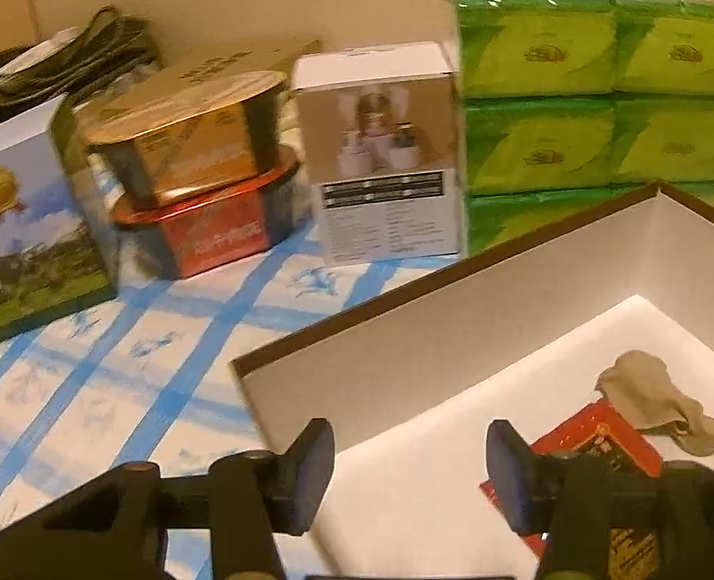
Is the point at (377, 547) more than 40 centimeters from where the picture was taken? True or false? false
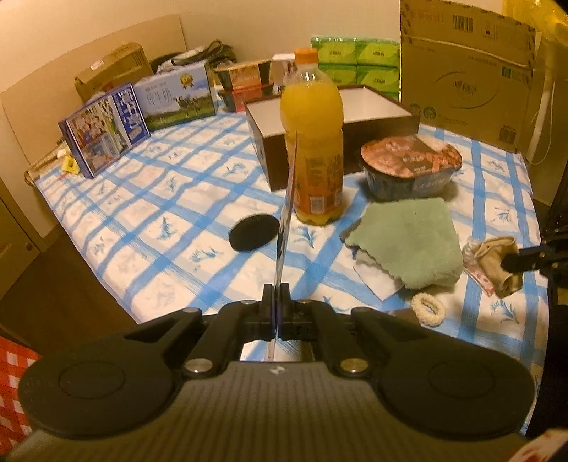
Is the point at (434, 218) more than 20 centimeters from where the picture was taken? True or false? true
